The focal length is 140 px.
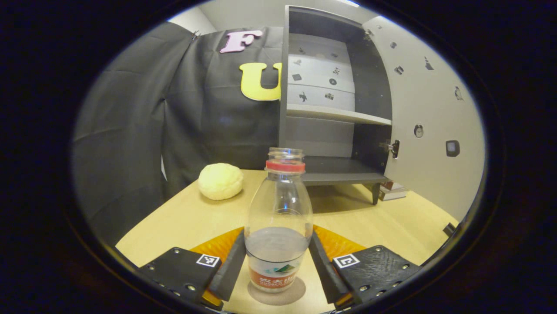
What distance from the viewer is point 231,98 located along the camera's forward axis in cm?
67.2

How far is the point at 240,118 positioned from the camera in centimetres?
69.5

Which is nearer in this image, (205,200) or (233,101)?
(205,200)

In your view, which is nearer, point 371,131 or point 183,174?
point 371,131

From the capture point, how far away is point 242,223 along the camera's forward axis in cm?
33.6

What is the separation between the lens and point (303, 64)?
0.53m

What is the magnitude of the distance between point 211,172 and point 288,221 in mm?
386

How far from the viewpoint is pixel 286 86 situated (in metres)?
0.28

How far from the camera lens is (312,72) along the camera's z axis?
53.3 cm

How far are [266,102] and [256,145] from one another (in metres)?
0.26

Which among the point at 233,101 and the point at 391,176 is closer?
the point at 391,176

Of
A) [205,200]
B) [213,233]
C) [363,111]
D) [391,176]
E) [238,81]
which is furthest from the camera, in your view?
[238,81]

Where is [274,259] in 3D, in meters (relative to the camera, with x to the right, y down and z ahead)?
(-0.003, 0.101, 0.093)

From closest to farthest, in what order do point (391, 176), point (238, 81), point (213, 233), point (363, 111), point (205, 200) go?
point (213, 233) < point (391, 176) < point (205, 200) < point (363, 111) < point (238, 81)

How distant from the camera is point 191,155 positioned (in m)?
0.72

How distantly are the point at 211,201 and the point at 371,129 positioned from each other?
2.189 ft

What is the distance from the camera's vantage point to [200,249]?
0.257ft

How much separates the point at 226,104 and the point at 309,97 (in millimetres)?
439

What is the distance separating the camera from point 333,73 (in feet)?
1.74

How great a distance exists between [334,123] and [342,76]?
0.30 meters

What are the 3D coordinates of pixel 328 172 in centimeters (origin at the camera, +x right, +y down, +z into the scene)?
(15.5, 4.6, 40.8)

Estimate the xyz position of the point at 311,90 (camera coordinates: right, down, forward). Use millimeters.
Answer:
(154, -359, 552)

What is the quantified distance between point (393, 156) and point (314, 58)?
0.63 meters
